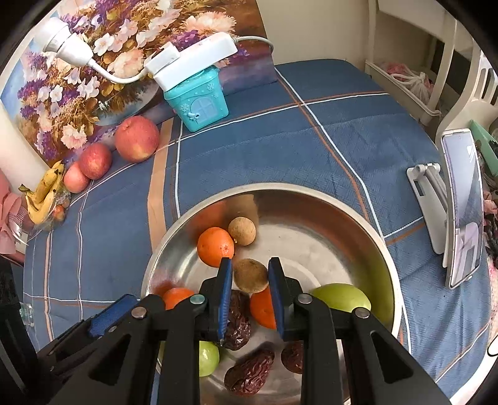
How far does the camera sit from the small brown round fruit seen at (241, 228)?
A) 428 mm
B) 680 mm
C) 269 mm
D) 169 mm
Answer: D
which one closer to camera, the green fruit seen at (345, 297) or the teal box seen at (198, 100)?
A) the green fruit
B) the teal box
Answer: A
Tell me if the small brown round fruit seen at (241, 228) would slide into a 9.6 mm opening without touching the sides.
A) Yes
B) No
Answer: B
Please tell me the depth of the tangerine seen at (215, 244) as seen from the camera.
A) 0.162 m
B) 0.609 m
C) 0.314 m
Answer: A
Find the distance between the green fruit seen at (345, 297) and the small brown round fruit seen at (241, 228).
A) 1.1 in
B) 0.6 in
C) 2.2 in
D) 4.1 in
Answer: D
